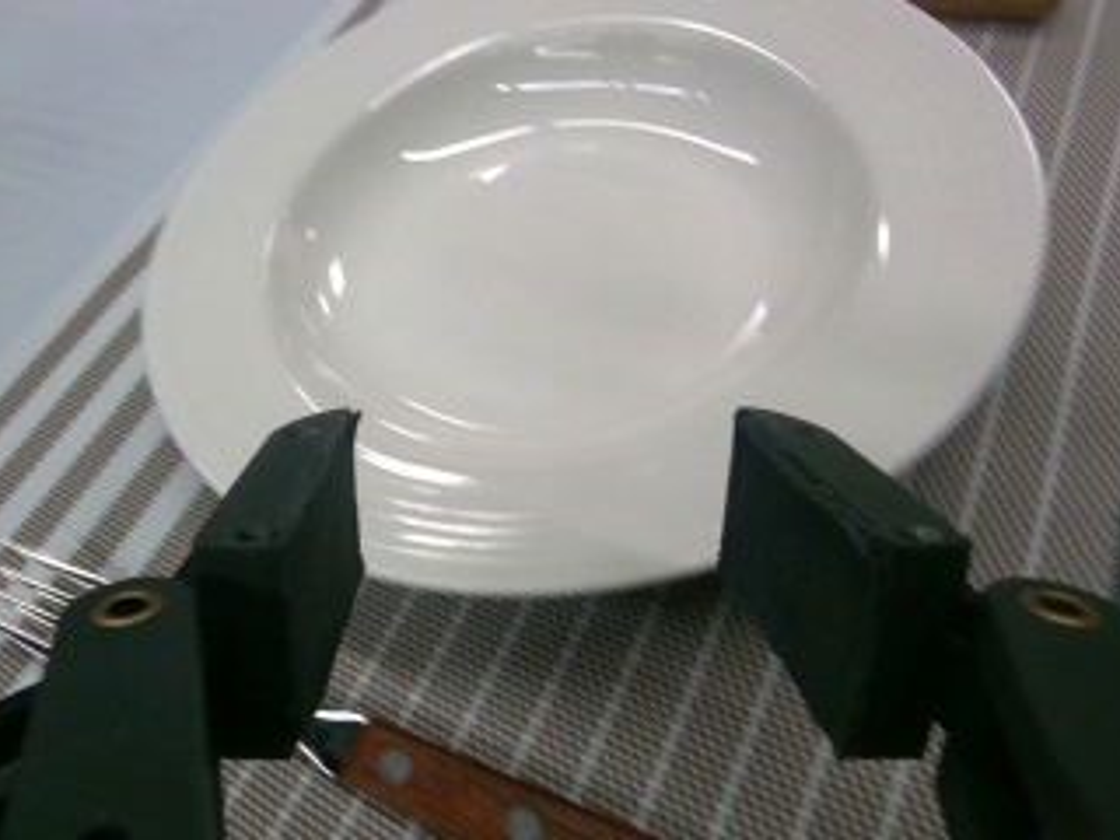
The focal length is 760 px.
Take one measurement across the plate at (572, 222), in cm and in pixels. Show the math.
True span ≈ 20.1 cm
Edges: (148, 297), (1030, 297)
Span in pixels = 1030 − 148 = 882 px
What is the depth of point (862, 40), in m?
0.195
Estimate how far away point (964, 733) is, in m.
0.067
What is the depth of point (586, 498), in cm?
14.8
